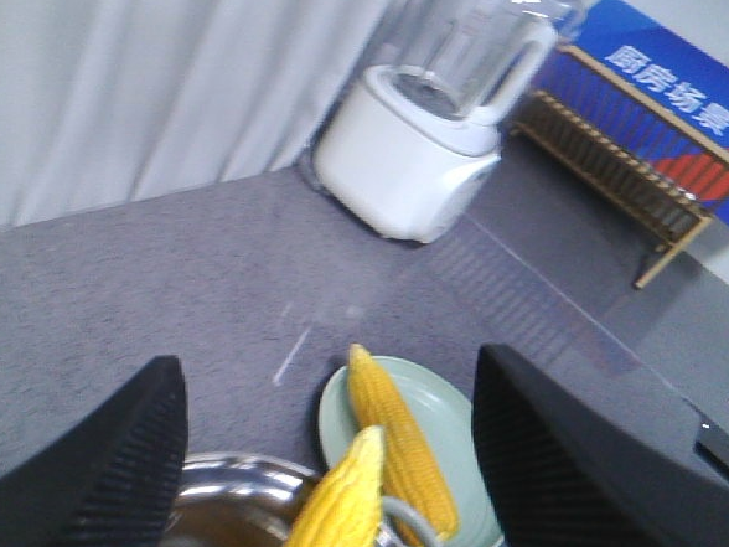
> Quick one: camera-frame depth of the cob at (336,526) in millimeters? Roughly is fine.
306 millimetres.
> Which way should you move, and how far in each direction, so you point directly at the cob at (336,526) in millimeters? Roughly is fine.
Right by 5 millimetres, down by 176 millimetres.
